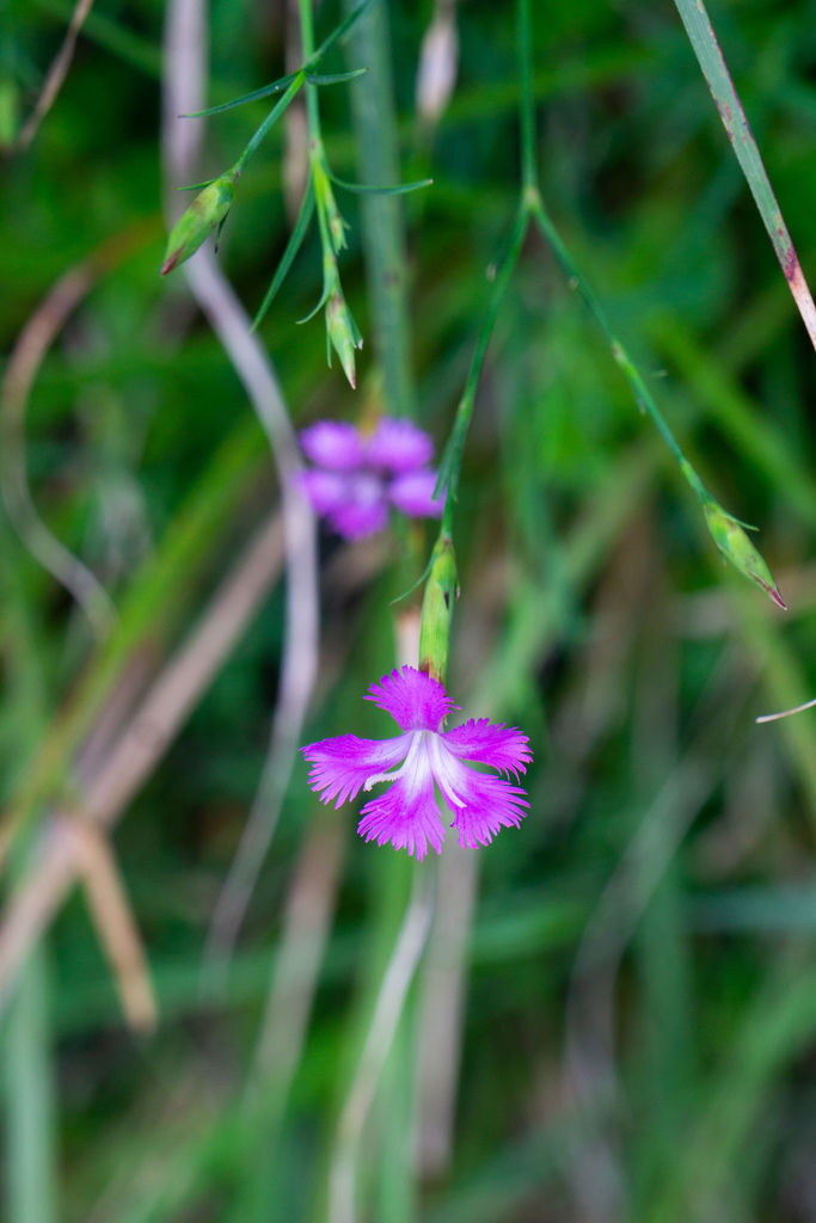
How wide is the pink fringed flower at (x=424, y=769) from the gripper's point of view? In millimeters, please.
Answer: Around 27 mm.
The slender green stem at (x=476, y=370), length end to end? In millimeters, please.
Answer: Around 44 mm.
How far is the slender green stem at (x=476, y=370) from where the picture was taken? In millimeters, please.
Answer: Around 201 mm.
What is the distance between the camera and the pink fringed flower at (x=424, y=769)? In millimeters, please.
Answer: Around 191 mm.
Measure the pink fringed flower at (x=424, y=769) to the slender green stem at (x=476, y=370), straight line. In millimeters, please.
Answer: Around 50 mm.
